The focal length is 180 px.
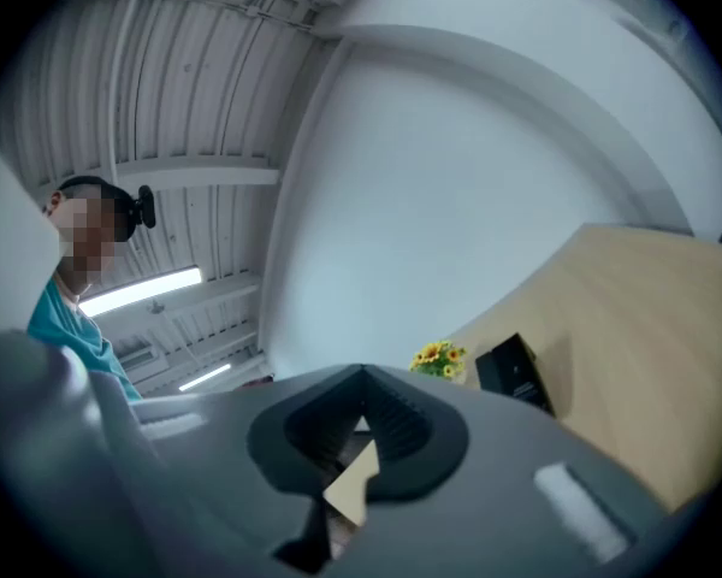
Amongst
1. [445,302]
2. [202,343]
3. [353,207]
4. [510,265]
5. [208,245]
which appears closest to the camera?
[510,265]

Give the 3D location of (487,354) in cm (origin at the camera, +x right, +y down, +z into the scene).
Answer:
(28.9, 15.3, 35.4)

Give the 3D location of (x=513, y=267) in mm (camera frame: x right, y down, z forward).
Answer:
(715, -92, 700)

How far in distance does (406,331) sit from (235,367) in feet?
15.527

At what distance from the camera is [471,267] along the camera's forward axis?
2.743 ft

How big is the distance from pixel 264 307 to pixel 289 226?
1674mm

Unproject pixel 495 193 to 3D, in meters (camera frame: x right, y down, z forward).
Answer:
(0.608, -0.427, 0.645)

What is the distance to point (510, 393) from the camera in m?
0.244

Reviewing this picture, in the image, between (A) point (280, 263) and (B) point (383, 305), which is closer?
(B) point (383, 305)

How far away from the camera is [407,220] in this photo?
0.973 m

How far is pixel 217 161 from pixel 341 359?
220.5 cm

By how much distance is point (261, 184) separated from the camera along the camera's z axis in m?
1.600

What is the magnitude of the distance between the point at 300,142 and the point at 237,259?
173.3 cm

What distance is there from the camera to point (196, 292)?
190.0 cm

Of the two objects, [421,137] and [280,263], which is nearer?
[421,137]

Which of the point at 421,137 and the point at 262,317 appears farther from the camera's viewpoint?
the point at 262,317

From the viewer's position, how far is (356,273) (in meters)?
1.351

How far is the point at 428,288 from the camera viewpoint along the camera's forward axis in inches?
40.38

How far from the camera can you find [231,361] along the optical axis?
415.2cm

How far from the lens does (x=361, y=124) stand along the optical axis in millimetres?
908

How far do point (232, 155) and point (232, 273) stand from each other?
5.395 ft

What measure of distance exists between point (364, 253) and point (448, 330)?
2.455ft

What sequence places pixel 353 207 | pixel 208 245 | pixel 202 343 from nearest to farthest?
pixel 353 207, pixel 208 245, pixel 202 343
